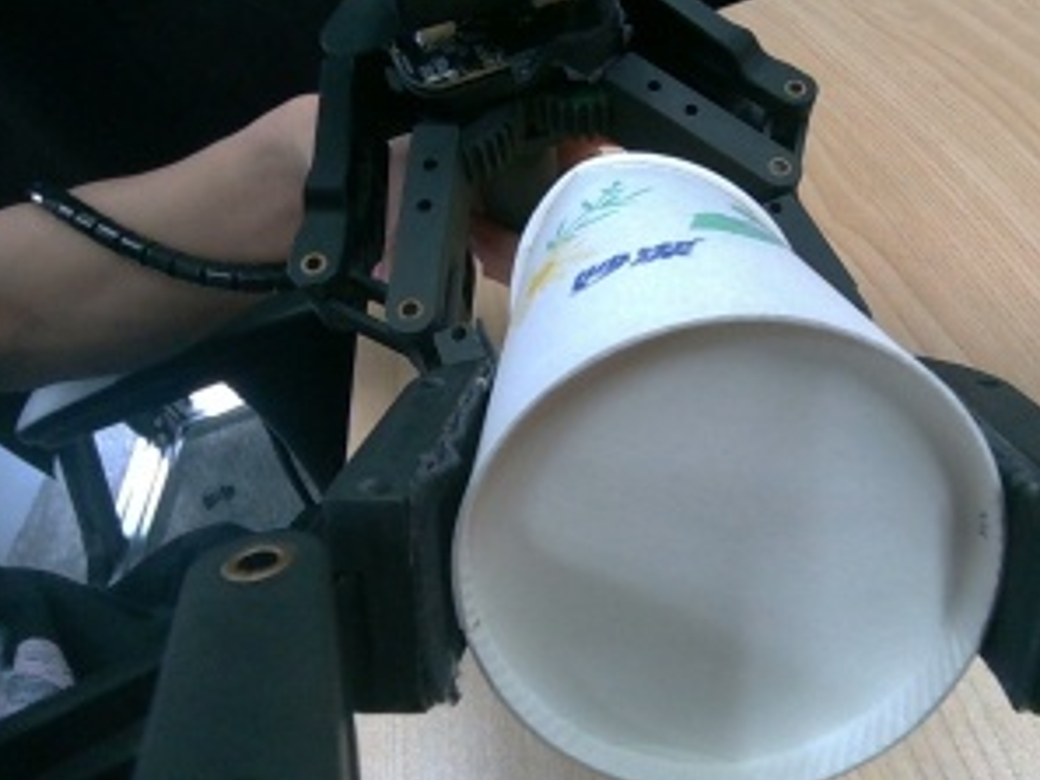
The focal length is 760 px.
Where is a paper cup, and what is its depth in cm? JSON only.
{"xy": [730, 540], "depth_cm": 7.6}
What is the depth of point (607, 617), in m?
0.077
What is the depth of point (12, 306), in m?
0.309
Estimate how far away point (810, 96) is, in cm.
16.9
